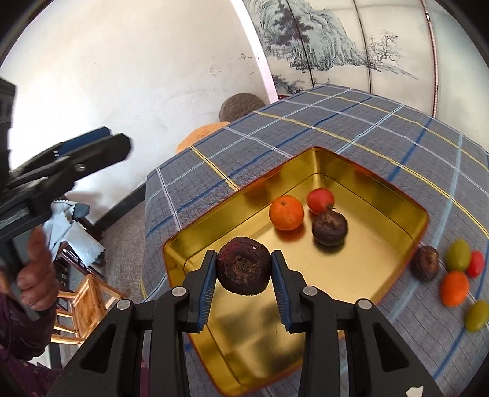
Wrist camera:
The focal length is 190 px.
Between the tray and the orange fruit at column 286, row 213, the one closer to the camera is the tray.
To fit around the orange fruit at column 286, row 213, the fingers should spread 3.9 centimeters.
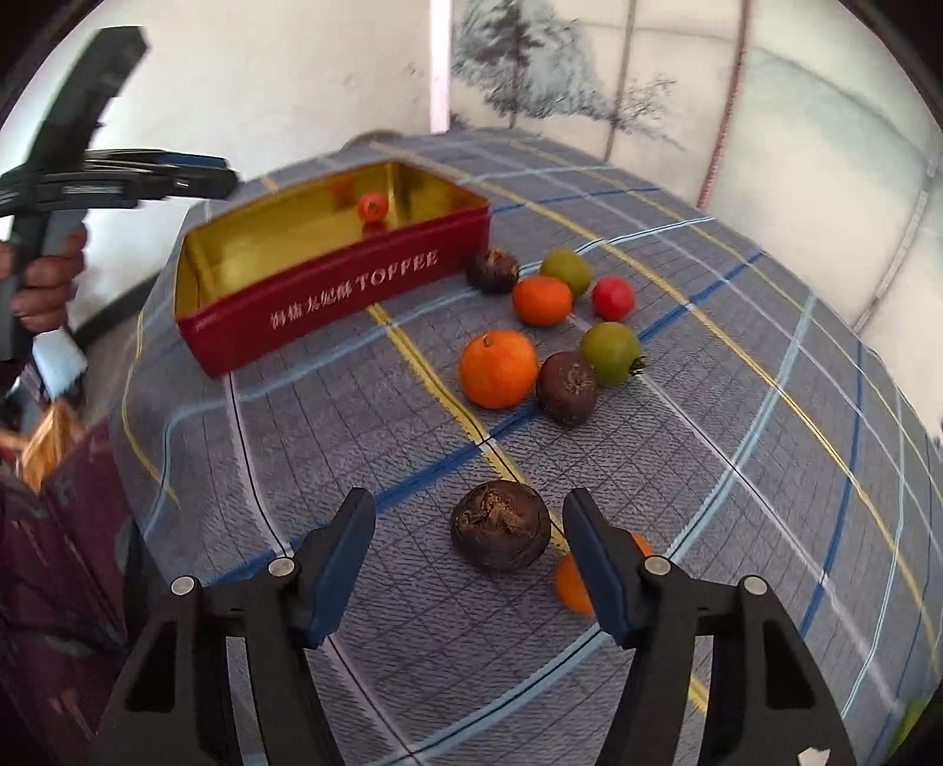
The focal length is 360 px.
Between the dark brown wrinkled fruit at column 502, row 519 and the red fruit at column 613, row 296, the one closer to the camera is the dark brown wrinkled fruit.
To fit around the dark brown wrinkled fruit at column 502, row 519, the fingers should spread 3.8 centimeters.
